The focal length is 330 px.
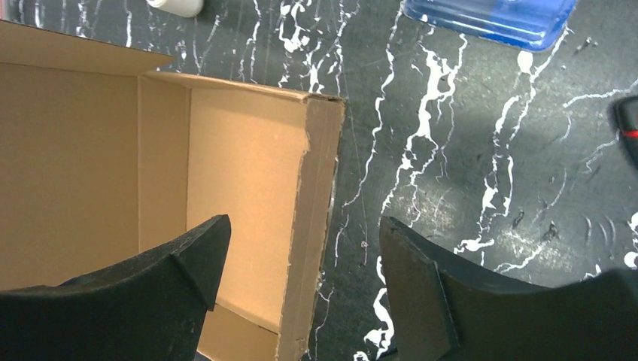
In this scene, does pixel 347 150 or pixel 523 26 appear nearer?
pixel 523 26

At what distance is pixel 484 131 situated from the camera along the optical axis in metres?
0.233

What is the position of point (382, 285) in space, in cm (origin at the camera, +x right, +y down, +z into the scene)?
(5.6, 9.1, 29.2)

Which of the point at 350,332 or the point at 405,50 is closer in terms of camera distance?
the point at 405,50

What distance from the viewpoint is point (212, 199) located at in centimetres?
36.2

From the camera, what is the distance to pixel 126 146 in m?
0.295

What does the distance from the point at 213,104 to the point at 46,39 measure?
0.503ft

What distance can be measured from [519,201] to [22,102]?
356mm

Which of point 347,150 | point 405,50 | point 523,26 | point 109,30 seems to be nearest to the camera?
point 523,26

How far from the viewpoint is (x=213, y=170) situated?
13.97 inches

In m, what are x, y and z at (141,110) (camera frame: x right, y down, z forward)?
(-0.165, -0.068, 0.300)

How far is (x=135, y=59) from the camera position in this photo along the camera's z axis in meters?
0.252

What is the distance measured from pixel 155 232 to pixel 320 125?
0.738 ft

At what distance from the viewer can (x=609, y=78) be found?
19.8cm

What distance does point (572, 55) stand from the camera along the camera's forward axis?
0.668 ft

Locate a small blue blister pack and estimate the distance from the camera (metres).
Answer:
[490, 14], 0.219 metres

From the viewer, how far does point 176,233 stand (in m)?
0.375

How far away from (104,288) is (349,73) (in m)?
0.244
